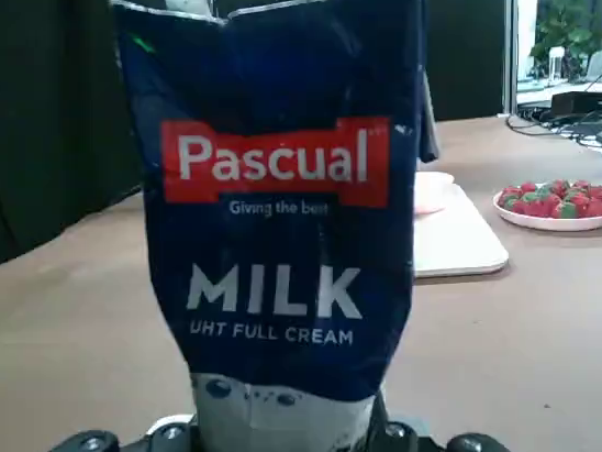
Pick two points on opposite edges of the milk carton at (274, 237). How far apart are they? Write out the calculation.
Actual size: about 5.4 cm
Edges: (147, 247), (413, 228)
Size in pixels = sqrt((413 - 147)^2 + (247 - 228)^2) = 267 px
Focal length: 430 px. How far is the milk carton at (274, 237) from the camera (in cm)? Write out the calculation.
Depth = focal length * actual size / size in pixels = 430 * 5.4 / 267 = 8.7 cm
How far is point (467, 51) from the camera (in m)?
1.60
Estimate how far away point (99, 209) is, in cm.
103.9
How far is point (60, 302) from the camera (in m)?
0.57
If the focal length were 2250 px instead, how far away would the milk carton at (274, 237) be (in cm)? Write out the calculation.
Depth = focal length * actual size / size in pixels = 2250 * 5.4 / 267 = 45.5 cm
